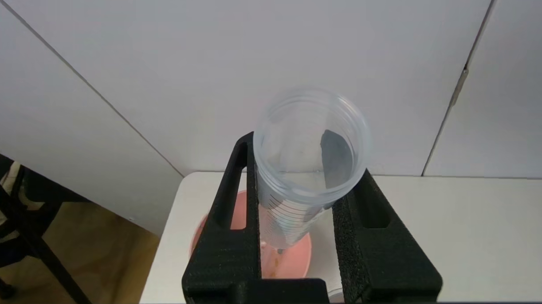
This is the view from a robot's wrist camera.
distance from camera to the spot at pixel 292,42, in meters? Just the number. 0.250
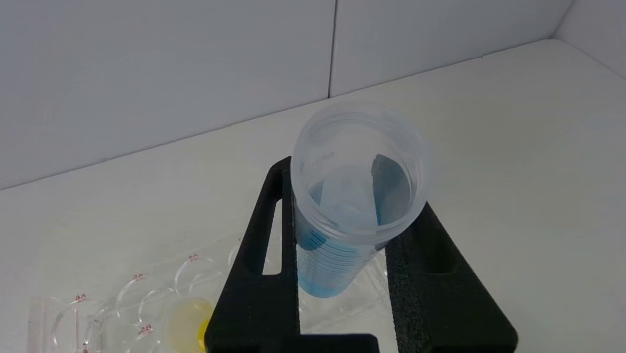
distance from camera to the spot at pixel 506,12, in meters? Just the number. 0.474
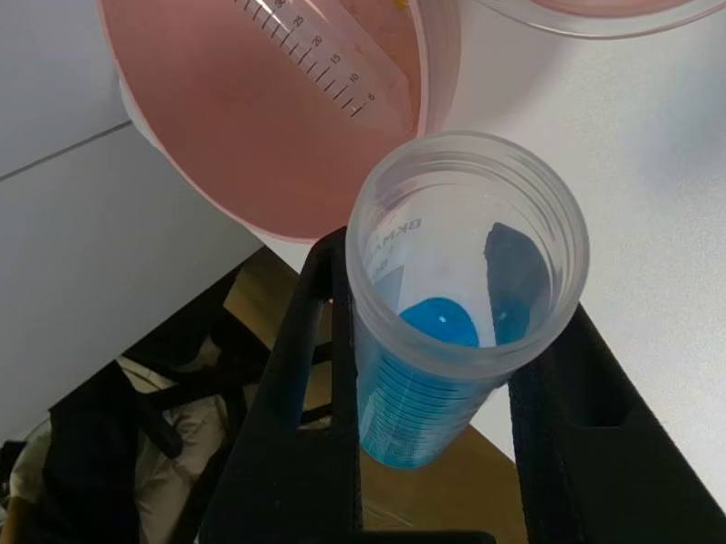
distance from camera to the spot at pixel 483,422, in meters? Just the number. 0.363
